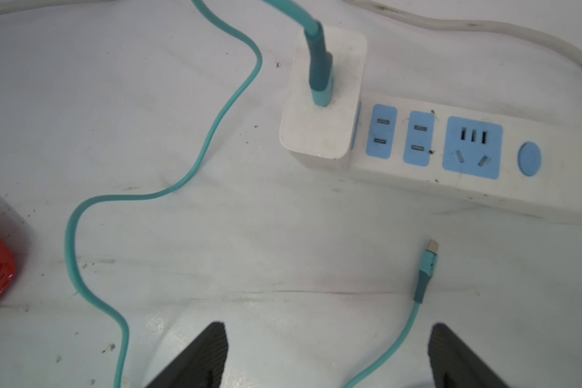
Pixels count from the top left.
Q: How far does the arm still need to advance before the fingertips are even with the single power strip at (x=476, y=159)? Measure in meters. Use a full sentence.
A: In the gripper's forward direction, the gap from the tips to the single power strip at (x=476, y=159) measures 0.094 meters.
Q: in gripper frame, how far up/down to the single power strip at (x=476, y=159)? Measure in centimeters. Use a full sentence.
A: In the gripper's frame, the vertical correction needed to align with the single power strip at (x=476, y=159) is 3.2 centimeters up.
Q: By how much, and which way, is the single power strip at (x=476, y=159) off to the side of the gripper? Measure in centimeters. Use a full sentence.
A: The lateral offset of the single power strip at (x=476, y=159) from the gripper fingertips is 9.2 centimeters right.
